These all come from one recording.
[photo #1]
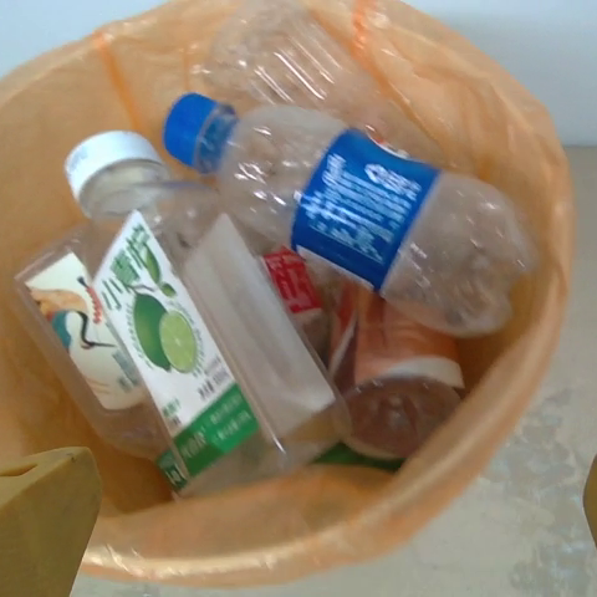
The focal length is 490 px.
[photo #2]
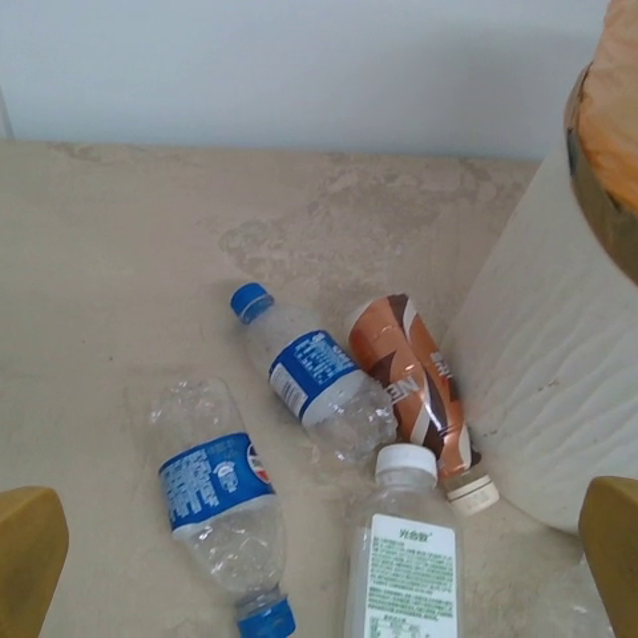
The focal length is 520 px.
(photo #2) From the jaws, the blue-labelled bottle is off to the left as seen in the photo.
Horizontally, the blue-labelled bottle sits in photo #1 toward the right.
